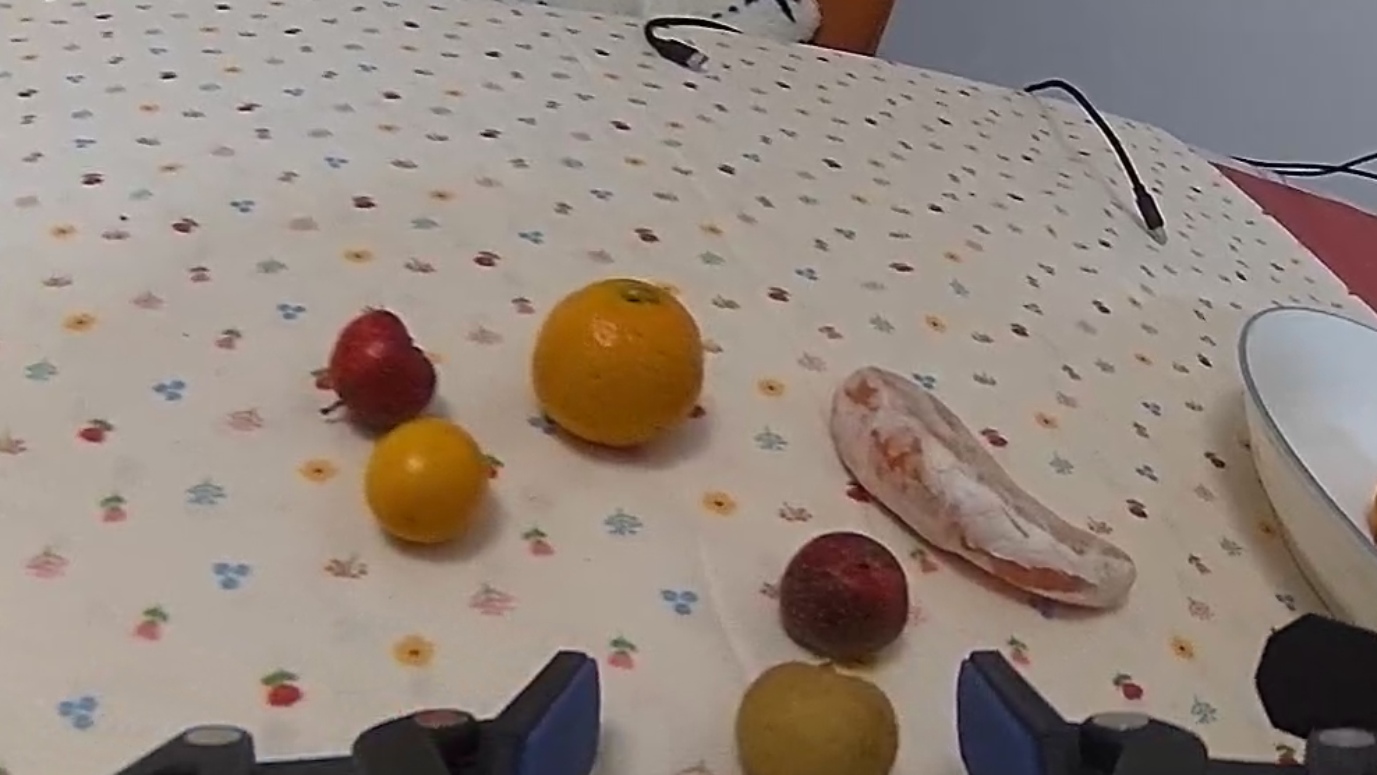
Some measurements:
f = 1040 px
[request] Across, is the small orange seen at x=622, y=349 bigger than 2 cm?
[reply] yes
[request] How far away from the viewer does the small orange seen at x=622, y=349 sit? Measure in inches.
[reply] 8.7 in
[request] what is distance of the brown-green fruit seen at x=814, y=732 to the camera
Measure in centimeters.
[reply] 16.7 cm
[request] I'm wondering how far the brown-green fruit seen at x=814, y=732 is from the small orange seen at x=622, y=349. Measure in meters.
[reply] 0.096 m
